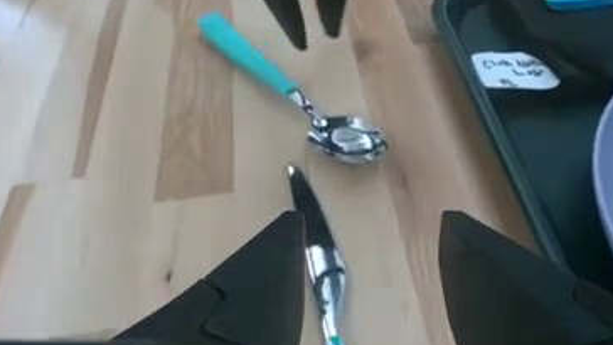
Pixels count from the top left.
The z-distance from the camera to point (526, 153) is 12 in.
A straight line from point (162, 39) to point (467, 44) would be 9 in long.
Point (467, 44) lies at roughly 15 in from the camera.
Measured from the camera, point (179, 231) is 12 in away.
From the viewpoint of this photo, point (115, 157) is 13 in away.
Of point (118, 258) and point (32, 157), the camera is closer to point (118, 258).
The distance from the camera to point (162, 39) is 16 in.
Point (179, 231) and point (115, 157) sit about 3 in from each other.
